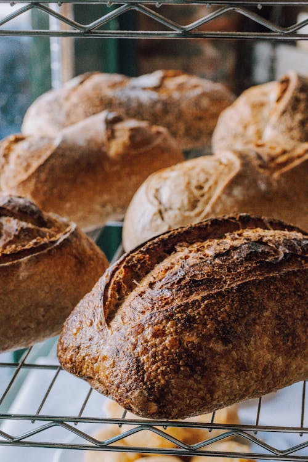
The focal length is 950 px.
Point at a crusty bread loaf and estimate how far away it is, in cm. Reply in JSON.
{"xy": [135, 101], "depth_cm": 114.1}
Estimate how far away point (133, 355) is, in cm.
69.4
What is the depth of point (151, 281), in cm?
72.4
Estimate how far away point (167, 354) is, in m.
0.691
